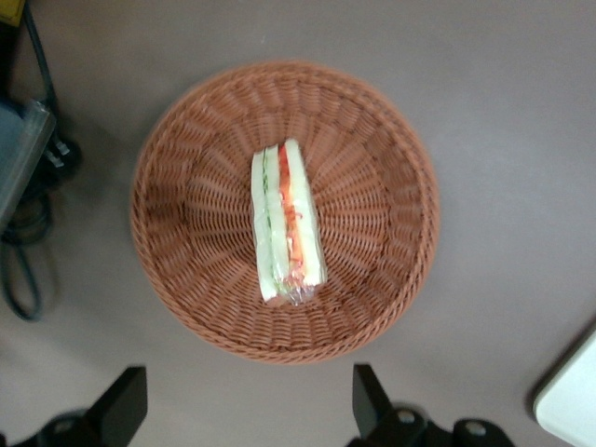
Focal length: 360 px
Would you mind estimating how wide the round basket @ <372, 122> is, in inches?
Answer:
It's about 11.5 in across.
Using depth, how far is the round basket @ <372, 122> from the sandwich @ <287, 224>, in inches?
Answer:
~5.1 in
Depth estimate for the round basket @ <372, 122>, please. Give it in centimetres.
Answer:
Depth: 33.3 cm.
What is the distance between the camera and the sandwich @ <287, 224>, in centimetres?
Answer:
Approximately 28.9 cm.
